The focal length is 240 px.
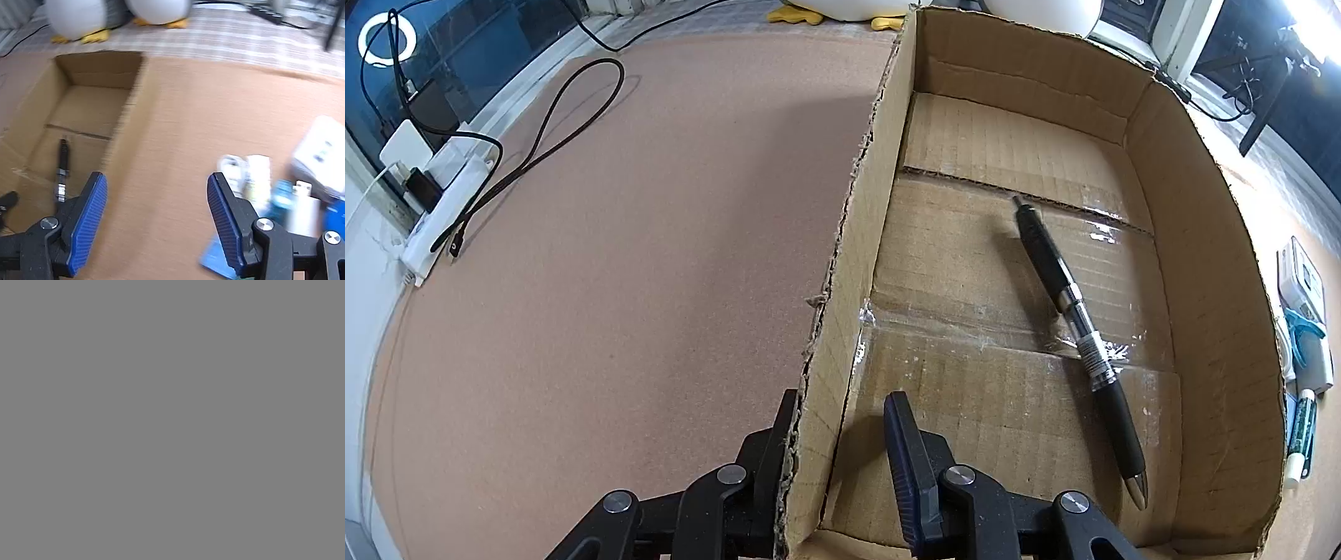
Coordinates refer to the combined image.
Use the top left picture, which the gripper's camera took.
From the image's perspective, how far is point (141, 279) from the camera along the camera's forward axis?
8.01 inches

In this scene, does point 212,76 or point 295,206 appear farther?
point 212,76

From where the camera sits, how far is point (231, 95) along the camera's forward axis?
0.948ft

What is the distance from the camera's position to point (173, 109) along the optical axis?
0.969ft

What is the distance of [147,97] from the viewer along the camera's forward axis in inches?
10.60

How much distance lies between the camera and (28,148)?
0.972 feet

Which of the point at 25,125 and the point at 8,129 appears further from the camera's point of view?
the point at 25,125

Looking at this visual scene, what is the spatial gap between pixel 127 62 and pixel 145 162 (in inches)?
4.99

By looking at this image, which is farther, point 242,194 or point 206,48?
point 206,48

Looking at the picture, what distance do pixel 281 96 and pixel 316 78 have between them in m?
0.065

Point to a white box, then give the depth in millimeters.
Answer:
[329,156], 200 millimeters

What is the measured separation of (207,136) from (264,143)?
6.5 centimetres

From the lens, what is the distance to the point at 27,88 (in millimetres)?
389

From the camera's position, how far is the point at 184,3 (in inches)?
13.57

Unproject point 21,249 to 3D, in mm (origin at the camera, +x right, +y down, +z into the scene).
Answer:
(-48, 38, 61)

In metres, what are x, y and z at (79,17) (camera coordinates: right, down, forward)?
(-0.172, -0.225, 0.377)

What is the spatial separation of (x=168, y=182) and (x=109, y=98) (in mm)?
150

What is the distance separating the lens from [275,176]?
0.752 ft
